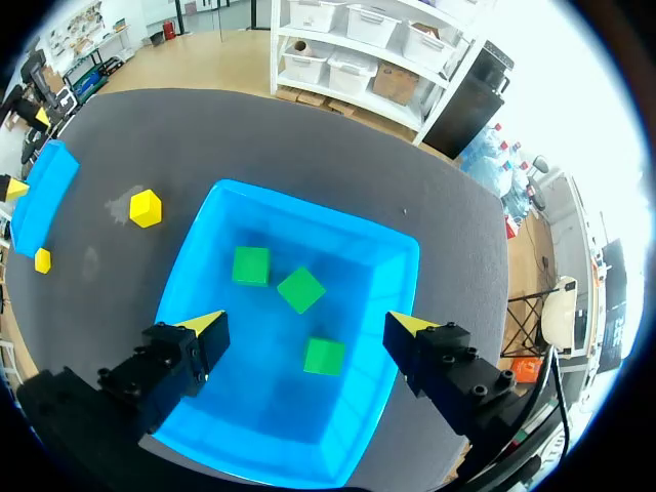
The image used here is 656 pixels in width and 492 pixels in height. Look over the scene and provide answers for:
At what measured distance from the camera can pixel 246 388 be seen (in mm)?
161

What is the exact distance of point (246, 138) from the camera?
25.9 centimetres

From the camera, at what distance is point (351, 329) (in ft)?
0.623

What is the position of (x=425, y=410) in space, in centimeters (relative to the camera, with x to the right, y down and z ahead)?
(13.0, 20.1, 17.0)

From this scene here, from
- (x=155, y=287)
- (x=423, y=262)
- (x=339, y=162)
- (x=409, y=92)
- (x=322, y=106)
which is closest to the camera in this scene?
(x=155, y=287)

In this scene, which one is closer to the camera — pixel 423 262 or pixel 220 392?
pixel 220 392

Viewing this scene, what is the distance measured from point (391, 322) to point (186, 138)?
333 mm

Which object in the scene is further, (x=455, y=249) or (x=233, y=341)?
(x=455, y=249)

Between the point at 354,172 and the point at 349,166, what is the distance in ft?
0.035

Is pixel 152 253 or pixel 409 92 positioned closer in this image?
pixel 152 253

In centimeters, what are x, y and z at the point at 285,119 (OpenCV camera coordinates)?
(-4.4, -17.5, 27.8)

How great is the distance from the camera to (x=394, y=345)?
3.62 inches

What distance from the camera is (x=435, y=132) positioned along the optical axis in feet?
3.872

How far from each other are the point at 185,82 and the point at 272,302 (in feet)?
7.363

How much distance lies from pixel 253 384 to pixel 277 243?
0.463ft

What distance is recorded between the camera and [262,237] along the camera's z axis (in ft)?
0.688

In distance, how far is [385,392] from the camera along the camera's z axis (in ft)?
0.376

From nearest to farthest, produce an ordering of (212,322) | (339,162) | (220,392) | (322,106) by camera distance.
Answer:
1. (212,322)
2. (220,392)
3. (339,162)
4. (322,106)

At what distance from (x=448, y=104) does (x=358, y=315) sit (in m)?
1.409

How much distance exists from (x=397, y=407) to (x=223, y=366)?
18.6 centimetres

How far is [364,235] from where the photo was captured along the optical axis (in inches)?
6.17

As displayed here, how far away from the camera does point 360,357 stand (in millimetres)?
167

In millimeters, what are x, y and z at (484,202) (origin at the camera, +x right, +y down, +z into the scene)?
(283, -63, 279)
